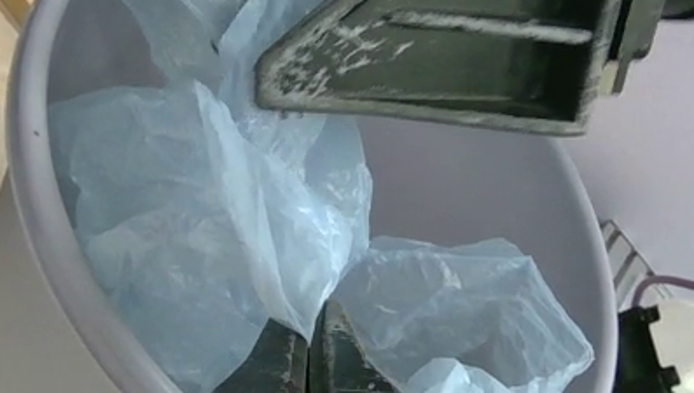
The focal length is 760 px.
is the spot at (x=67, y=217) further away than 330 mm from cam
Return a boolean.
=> False
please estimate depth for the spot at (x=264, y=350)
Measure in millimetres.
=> 110 mm.
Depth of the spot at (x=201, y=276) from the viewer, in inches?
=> 7.5 in.
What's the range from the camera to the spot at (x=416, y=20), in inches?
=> 7.0 in.
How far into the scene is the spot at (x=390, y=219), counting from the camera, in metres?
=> 0.389 m.
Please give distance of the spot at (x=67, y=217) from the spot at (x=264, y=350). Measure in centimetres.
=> 10.7 cm.
